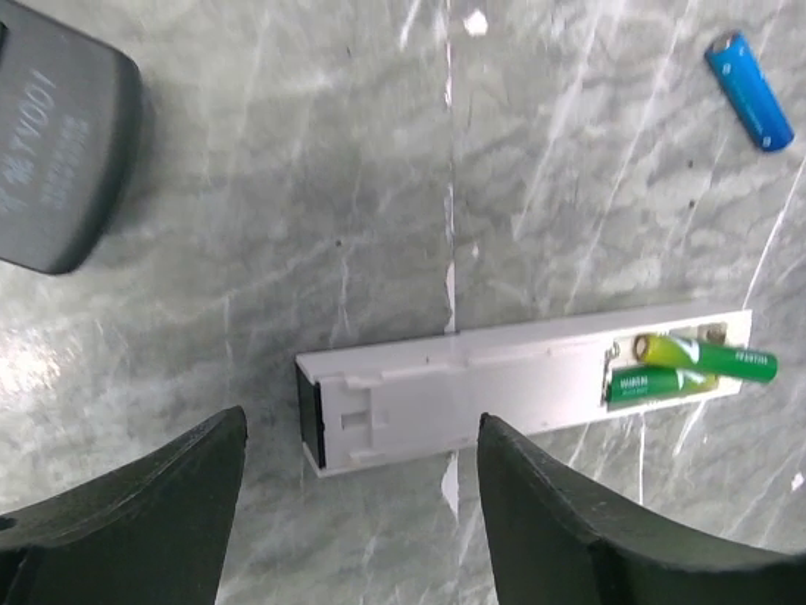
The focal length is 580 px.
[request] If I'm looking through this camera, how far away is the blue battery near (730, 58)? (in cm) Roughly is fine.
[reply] 17 centimetres
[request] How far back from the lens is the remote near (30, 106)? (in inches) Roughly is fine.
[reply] 4 inches
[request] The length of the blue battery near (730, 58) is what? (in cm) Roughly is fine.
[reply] 4 centimetres
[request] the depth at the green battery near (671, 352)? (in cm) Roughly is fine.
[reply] 18 centimetres
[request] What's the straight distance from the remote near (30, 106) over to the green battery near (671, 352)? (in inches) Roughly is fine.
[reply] 7 inches
